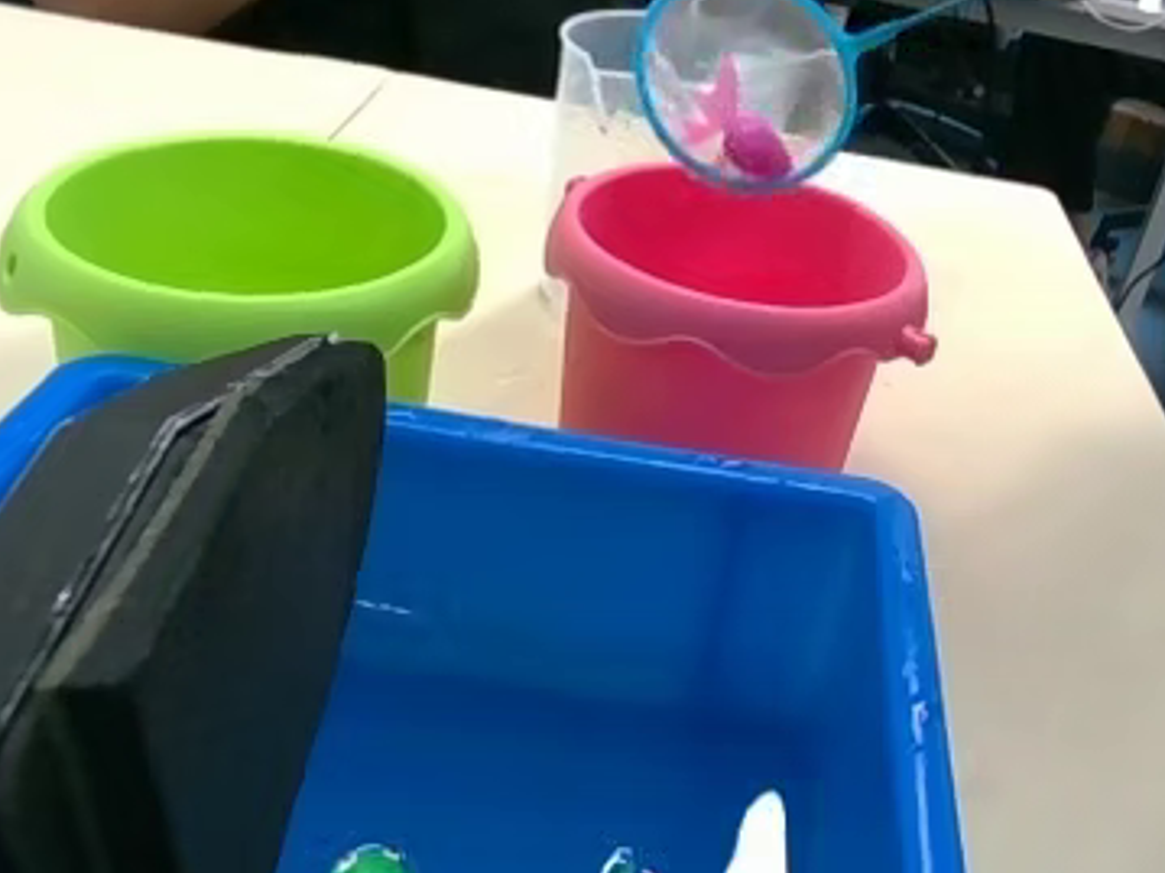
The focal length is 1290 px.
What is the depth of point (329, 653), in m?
0.09
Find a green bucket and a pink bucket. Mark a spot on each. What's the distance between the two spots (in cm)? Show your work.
Green bucket: at (170, 248), depth ≈ 39.1 cm
Pink bucket: at (731, 329), depth ≈ 36.0 cm
Difference across the image ≈ 17.3 cm
Depth difference = 39.1 − 36.0 = 3.1 cm
Total distance = √(difference across the image² + depth difference²) = √(17.3² + 3.1²) = 17.6 cm
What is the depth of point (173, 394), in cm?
7.7
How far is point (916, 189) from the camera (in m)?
0.75
